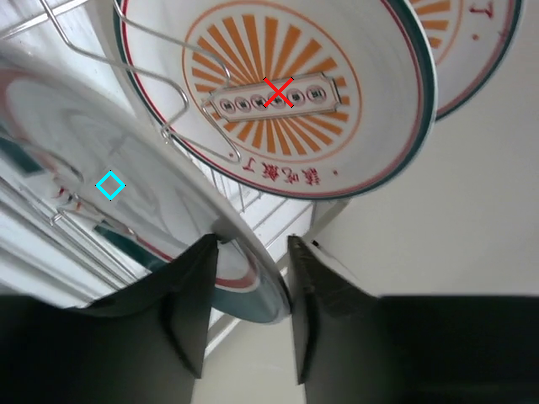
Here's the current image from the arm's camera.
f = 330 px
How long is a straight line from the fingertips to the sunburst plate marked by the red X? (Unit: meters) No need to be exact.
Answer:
0.10 meters
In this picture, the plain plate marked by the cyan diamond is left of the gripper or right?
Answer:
left
